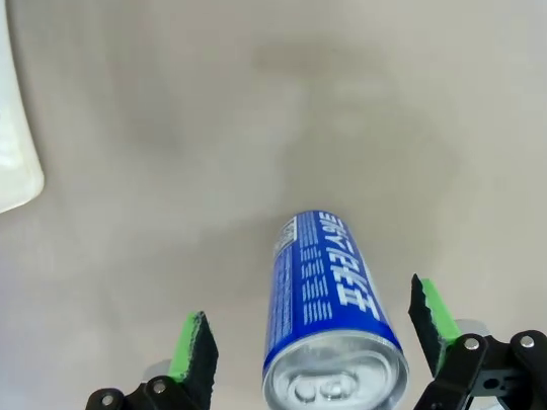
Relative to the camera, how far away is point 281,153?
229 mm

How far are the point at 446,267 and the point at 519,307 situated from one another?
0.090m

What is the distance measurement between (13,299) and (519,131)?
0.442 meters

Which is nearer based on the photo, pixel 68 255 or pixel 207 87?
pixel 207 87

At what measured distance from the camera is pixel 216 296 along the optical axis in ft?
0.843

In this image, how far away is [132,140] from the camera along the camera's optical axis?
0.231m

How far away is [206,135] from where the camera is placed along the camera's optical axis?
228mm

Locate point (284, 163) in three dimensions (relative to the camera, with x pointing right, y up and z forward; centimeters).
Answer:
(0.7, 2.6, 23.0)

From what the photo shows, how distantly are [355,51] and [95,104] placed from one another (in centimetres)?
17.5

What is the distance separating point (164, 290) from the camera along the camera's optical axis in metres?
0.258

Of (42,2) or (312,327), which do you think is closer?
(312,327)

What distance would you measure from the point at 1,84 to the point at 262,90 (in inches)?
7.71

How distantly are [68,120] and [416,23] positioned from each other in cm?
24.5

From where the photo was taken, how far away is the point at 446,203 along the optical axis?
0.231 meters

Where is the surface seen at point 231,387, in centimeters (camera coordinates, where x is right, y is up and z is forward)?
(-3.6, -15.2, 28.0)

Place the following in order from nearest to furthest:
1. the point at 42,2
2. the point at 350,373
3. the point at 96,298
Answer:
the point at 350,373, the point at 42,2, the point at 96,298

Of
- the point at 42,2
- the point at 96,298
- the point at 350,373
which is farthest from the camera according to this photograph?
the point at 96,298

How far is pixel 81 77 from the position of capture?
0.221m

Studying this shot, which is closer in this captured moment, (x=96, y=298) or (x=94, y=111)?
(x=94, y=111)

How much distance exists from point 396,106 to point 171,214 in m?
0.164

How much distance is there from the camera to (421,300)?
0.122 meters

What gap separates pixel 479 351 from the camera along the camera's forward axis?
0.084 m

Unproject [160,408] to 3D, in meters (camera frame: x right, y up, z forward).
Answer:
(-0.030, -0.053, 0.082)
